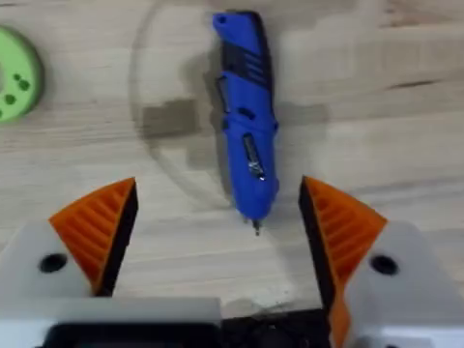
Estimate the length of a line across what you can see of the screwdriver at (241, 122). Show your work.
True size ~ 5.1 cm
Edges: (222, 124), (276, 119)
Apparent size = sqrt((276 - 222)**2 + (124 - 119)**2) = 54 px
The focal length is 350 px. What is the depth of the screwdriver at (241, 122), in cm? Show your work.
Distance from the camera = focal length * true size / apparent size = 350 * 5.1 / 54 = 33.1 cm
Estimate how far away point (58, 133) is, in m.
0.360
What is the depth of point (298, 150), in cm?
38.2
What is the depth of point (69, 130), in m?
0.359
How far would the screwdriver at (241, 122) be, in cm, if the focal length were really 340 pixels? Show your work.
Distance from the camera = focal length * true size / apparent size = 340 * 5.1 / 54 = 32.1 cm
